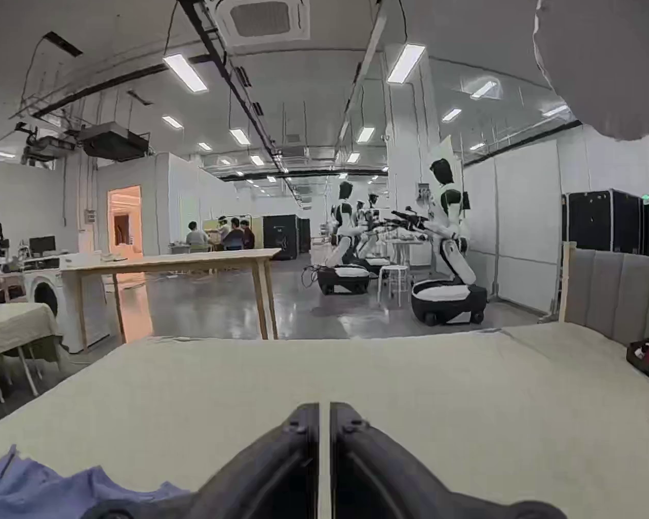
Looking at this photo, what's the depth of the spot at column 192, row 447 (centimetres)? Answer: Somewhere near 46.2 centimetres.
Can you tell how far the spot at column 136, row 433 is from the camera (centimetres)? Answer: Maybe 47.8 centimetres.
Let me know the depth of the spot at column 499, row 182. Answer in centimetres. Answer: Approximately 302.4 centimetres.
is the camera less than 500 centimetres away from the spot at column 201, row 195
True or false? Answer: False.
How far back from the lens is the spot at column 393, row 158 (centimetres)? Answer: I'd say 582.3 centimetres.
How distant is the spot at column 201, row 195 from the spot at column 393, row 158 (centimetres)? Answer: Around 484.9 centimetres, point to point.
